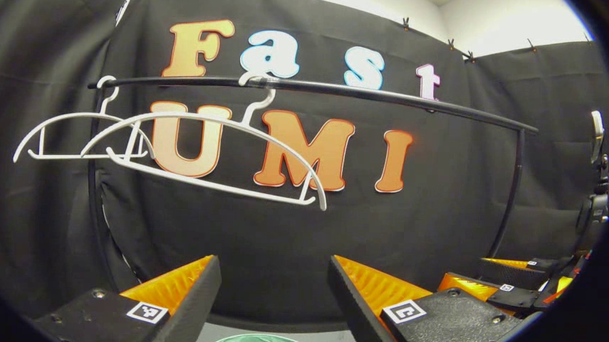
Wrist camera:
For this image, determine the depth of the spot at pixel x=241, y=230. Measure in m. 0.875
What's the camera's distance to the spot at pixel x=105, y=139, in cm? 66.0
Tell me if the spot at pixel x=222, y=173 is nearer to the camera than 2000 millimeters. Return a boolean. true
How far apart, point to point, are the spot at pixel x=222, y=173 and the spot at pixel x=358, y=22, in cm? 93.6
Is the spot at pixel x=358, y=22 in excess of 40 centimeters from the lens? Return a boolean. true
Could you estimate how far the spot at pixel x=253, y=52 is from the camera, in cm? 73.2
